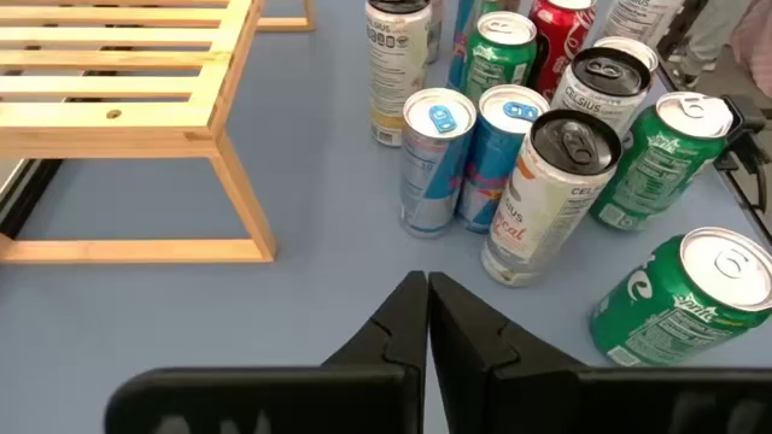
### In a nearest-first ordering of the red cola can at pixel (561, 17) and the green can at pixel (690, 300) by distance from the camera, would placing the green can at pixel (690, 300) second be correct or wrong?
wrong

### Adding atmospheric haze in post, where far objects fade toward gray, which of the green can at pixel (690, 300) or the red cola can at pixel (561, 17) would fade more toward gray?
the red cola can

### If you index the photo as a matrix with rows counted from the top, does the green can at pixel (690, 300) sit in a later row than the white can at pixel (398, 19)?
yes

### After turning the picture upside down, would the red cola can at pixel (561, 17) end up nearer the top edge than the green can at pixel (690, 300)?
no

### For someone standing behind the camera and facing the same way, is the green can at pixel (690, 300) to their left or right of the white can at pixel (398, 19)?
right

